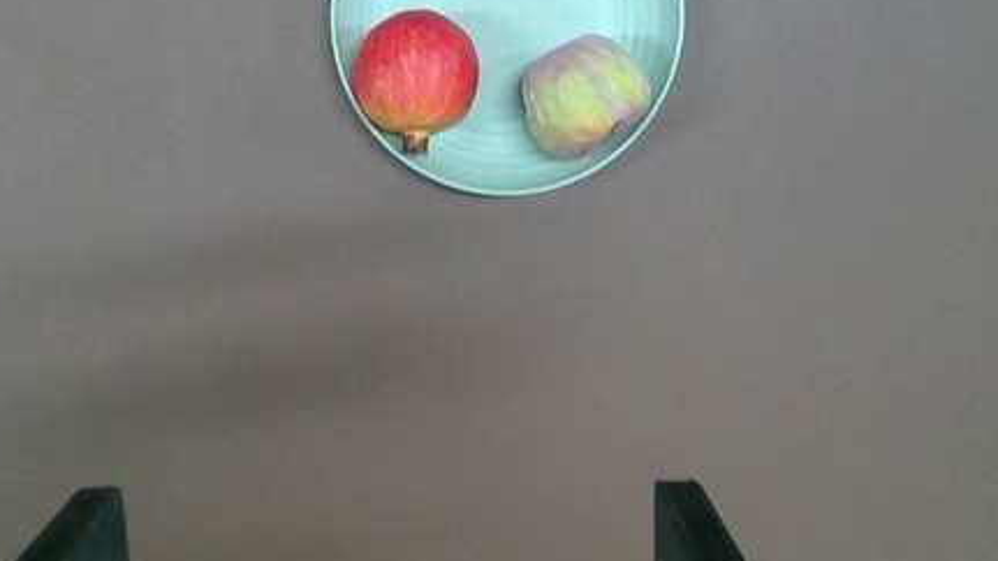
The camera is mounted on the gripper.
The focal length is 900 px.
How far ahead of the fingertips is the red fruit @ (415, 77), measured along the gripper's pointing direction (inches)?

14.4

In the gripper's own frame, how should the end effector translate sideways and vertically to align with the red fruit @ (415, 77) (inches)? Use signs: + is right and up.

(-0.2, 2.9)

